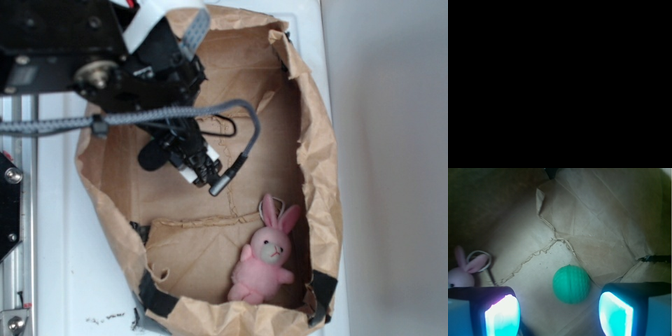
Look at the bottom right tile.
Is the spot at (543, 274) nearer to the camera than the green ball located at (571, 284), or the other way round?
green ball located at (571, 284)
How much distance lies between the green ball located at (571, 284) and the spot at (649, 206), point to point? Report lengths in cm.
10
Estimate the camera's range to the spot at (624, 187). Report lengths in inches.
4
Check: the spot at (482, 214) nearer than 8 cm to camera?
no
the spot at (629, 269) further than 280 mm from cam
no
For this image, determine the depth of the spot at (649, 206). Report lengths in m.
0.09
